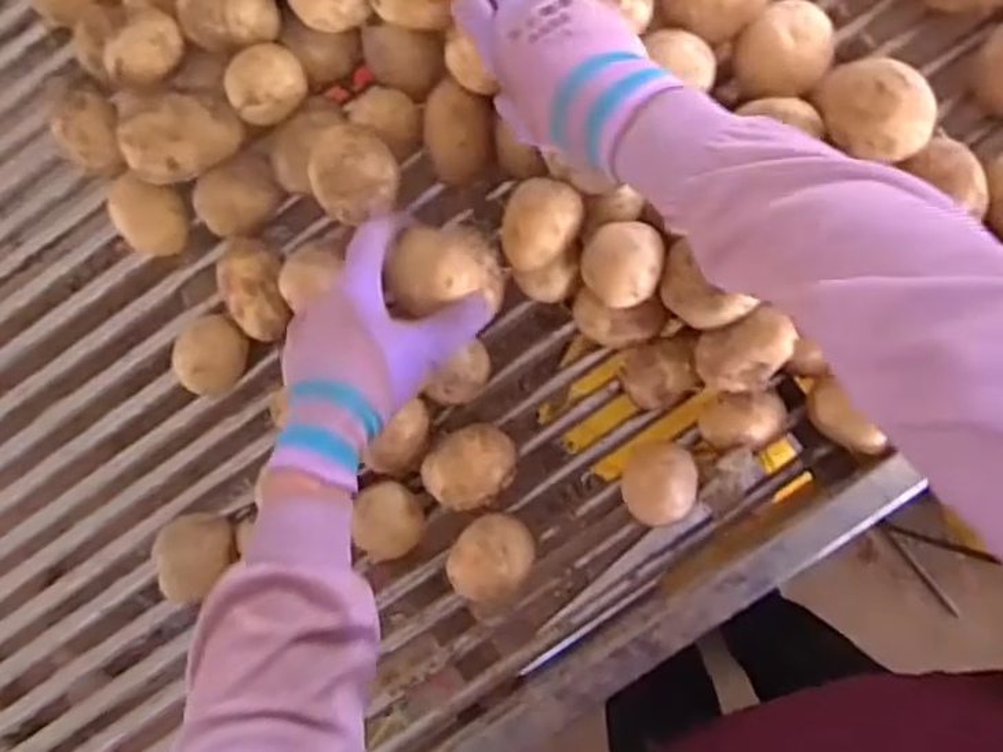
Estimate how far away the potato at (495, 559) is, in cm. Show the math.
Edges: (490, 513), (490, 605)
True span ≈ 6.4 cm
Span in pixels = 605 − 513 = 92 px
Focal length ≈ 850 px
Distance from the camera = focal length × true span / span in pixels = 850 × 6.4 / 92 = 59.1 cm
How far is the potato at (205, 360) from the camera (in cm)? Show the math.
Edges: (210, 314), (210, 397)
True span ≈ 6.2 cm
Span in pixels = 397 − 314 = 83 px
Distance from the camera = focal length × true span / span in pixels = 850 × 6.2 / 83 = 63.5 cm
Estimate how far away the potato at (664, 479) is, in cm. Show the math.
Edges: (659, 442), (659, 527)
True span ≈ 5.8 cm
Span in pixels = 527 − 442 = 85 px
Distance from the camera = focal length × true span / span in pixels = 850 × 5.8 / 85 = 58.0 cm
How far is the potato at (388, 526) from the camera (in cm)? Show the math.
Edges: (387, 480), (387, 561)
True span ≈ 5.7 cm
Span in pixels = 561 − 480 = 81 px
Distance from the camera = focal length × true span / span in pixels = 850 × 5.7 / 81 = 59.8 cm
